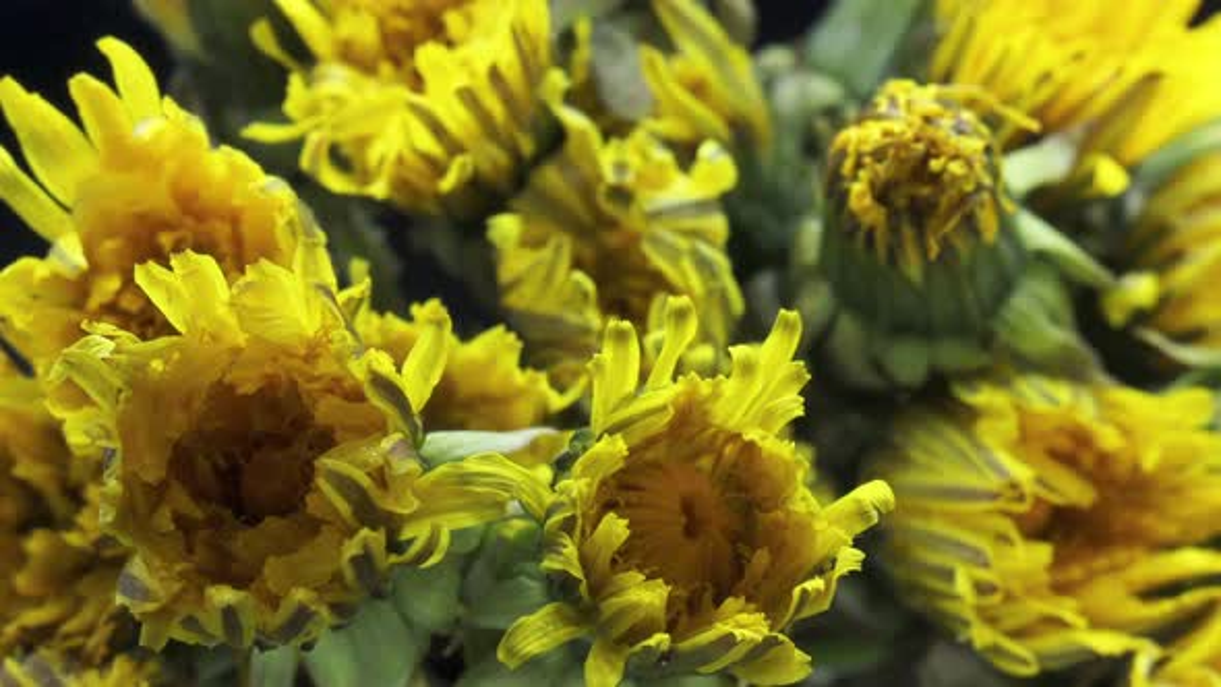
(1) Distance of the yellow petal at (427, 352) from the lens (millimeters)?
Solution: Roughly 170 mm.
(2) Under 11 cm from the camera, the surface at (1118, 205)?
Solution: No.
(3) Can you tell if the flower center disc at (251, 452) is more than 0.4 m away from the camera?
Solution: No.
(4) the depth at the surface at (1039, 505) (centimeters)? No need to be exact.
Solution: The depth is 21 cm.
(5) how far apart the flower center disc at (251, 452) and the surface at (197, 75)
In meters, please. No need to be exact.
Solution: Approximately 0.06 m.
